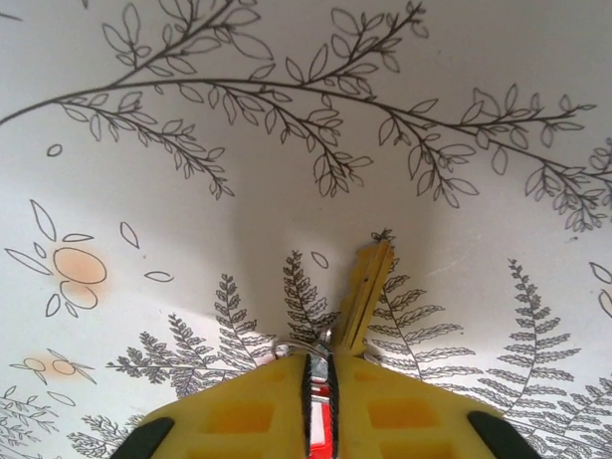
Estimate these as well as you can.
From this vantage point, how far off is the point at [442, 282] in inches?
approx. 3.4 inches
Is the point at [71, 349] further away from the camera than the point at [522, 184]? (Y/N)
Y
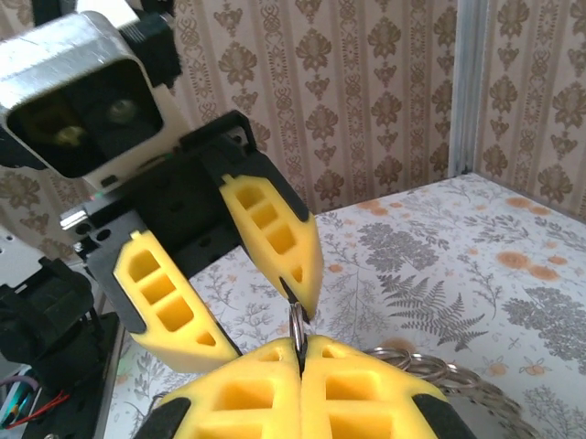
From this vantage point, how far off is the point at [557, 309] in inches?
approx. 16.3 inches
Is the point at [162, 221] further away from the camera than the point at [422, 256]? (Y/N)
N
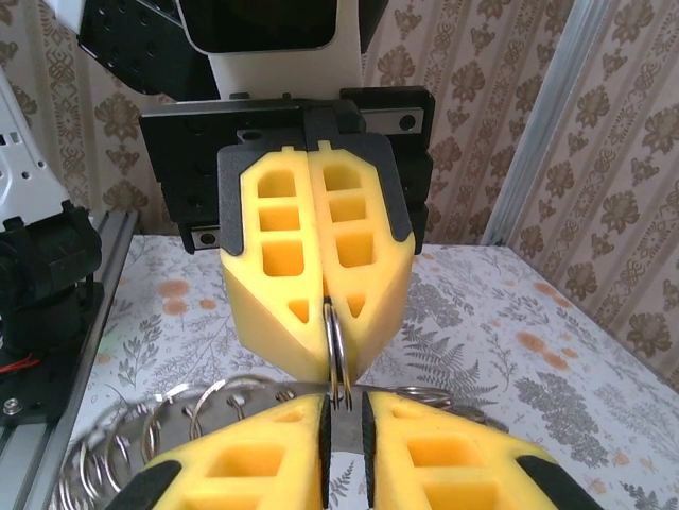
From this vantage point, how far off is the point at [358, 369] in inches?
approx. 4.0 inches
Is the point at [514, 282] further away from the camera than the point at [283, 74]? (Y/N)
Y
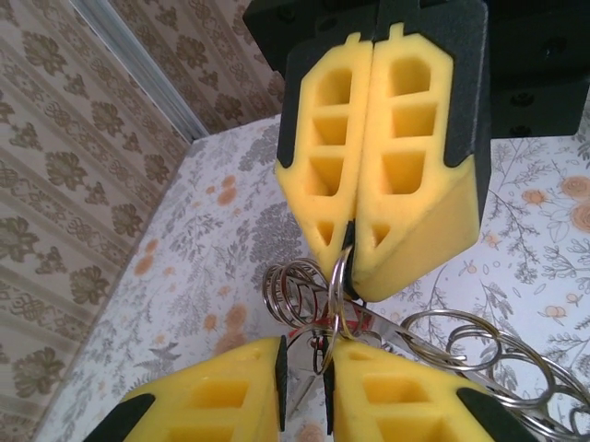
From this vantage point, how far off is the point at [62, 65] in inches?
approx. 24.1 inches
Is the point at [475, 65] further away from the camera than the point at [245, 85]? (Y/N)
N
